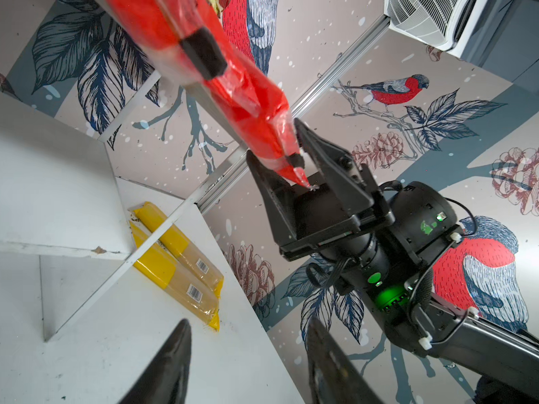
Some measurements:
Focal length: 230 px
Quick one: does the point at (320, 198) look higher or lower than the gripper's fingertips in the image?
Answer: In the image, the point at (320, 198) appears higher than the gripper's fingertips.
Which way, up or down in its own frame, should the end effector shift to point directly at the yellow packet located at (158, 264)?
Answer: For pointing at the yellow packet located at (158, 264), the required vertical shift in gripper coordinates is down.
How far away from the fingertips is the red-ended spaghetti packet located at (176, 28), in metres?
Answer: It's 0.105 metres.
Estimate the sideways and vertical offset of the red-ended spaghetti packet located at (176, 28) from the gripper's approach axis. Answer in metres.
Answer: Move 0.022 metres to the left and 0.100 metres up.
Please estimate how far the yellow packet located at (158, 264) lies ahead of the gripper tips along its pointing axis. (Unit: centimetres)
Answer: 31.3 centimetres along the approach axis.
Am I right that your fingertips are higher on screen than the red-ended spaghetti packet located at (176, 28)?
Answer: No.
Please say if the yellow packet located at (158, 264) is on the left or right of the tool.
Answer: Left!
